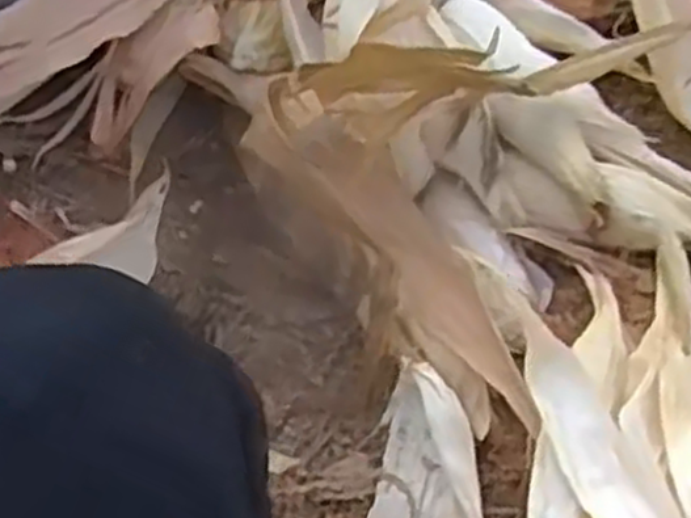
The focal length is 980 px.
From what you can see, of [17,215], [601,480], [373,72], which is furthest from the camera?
[17,215]

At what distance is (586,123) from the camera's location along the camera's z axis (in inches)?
29.24

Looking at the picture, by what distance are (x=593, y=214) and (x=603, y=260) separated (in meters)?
0.03

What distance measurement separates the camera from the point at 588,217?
2.263ft

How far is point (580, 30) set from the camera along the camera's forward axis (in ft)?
2.58

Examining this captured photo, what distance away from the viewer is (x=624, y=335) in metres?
0.66

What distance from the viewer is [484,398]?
2.182ft

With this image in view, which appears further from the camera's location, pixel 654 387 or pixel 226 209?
pixel 226 209

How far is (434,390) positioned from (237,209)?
0.25 m

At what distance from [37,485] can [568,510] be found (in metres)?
0.38

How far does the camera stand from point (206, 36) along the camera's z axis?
71.5 cm

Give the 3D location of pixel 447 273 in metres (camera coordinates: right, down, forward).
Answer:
(0.069, 0.010, 0.677)

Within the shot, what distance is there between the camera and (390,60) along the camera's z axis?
0.64 m

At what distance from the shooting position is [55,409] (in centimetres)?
25.0

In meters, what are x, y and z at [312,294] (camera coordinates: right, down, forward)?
(-0.026, 0.028, 0.765)

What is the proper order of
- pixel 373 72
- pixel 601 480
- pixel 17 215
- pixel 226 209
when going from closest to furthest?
pixel 601 480
pixel 373 72
pixel 17 215
pixel 226 209

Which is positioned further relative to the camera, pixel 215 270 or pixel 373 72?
pixel 215 270

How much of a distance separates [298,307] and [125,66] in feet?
0.76

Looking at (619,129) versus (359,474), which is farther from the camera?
(619,129)

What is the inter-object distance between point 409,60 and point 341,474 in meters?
0.28

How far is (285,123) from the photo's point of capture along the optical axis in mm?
588

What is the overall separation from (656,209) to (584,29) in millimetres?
169

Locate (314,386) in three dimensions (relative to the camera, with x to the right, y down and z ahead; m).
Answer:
(-0.024, 0.094, 0.722)
